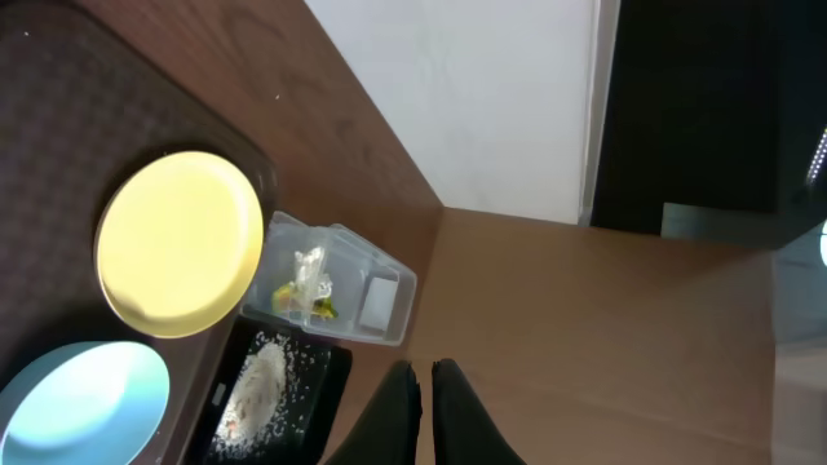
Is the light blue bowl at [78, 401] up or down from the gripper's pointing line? Down
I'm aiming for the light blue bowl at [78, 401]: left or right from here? Left
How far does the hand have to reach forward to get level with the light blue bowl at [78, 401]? Roughly 0.182 m
